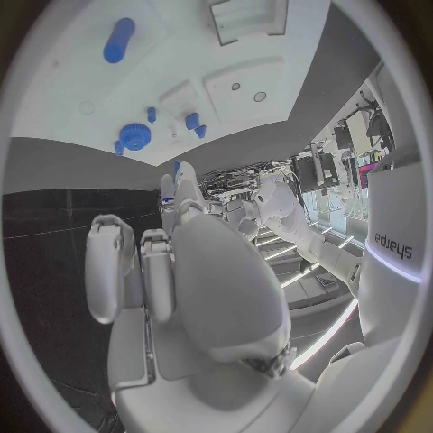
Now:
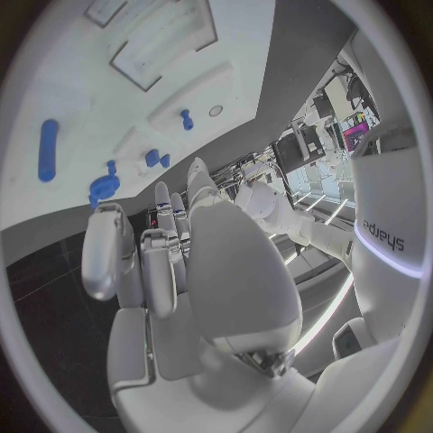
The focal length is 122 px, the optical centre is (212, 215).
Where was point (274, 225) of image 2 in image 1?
[289, 229]
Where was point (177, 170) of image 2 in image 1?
[206, 149]
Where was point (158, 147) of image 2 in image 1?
[200, 113]
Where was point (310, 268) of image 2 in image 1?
[306, 297]
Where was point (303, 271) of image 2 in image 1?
[299, 298]
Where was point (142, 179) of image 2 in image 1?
[172, 144]
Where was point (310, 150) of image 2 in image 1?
[326, 176]
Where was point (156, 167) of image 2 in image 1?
[188, 138]
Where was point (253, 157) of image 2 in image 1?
[272, 166]
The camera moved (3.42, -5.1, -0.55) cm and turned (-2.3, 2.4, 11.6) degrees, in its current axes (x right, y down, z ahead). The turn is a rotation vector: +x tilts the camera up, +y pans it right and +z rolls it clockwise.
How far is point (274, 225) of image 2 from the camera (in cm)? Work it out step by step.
Match in image 1: (289, 229)
Lens distortion: too large to triangulate
Depth by eye: about 33.0 cm
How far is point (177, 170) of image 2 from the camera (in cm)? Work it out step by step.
Match in image 1: (206, 149)
Lens distortion: too large to triangulate
Depth by eye: about 35.4 cm
